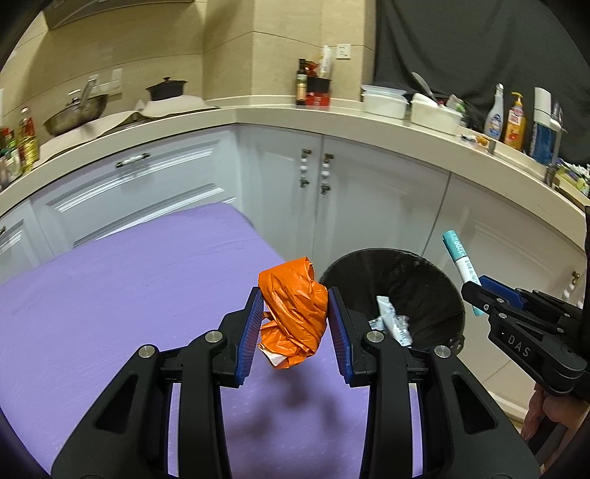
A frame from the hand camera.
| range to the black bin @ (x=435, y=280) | 39.9 centimetres |
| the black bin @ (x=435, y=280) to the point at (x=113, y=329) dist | 54.4 centimetres |
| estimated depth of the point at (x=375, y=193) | 53.3 centimetres |
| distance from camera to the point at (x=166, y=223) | 36.9 centimetres |
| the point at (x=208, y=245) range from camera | 32.4 centimetres |
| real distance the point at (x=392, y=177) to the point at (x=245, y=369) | 51.2 centimetres |
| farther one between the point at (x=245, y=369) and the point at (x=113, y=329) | The point at (x=113, y=329) |
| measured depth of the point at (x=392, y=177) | 48.1 centimetres |
